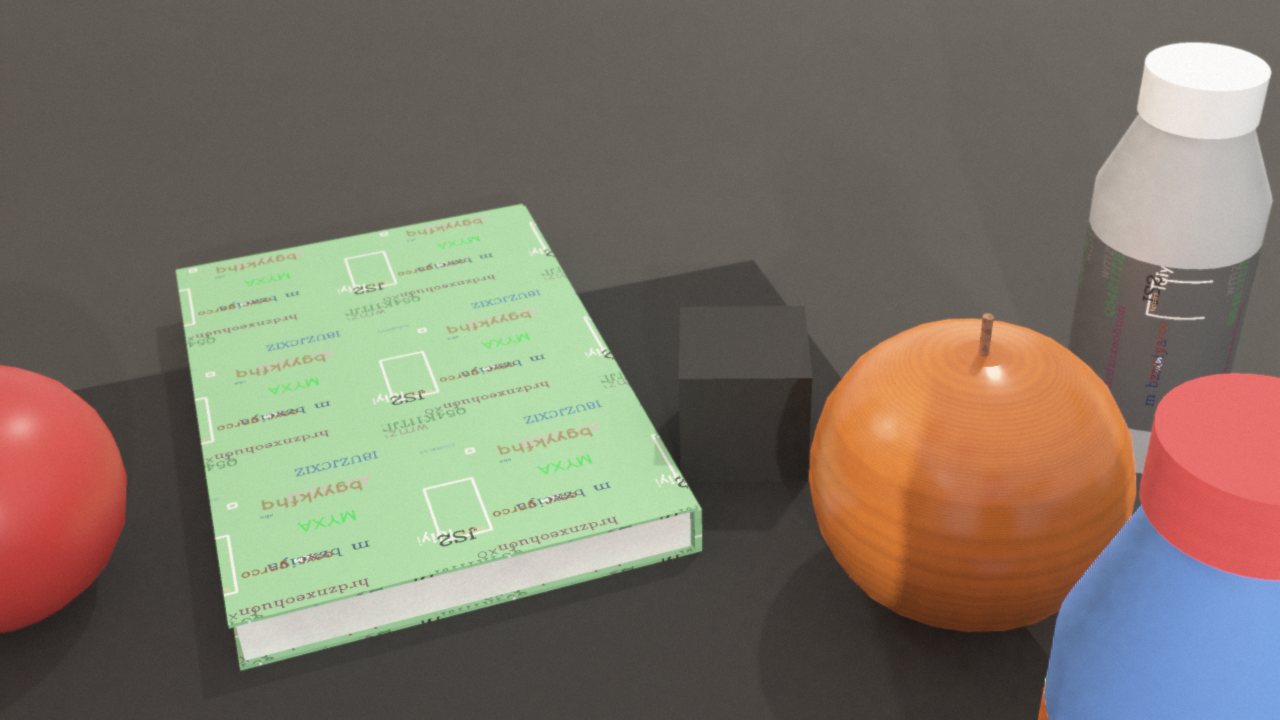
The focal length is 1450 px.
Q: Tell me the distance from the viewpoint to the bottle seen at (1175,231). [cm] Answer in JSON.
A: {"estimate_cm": 37.1}
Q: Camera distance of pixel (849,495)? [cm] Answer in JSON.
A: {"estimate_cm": 33.7}
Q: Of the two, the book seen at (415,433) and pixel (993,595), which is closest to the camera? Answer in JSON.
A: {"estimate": "pixel (993,595)"}
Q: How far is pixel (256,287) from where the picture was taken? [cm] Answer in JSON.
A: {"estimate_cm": 48.1}
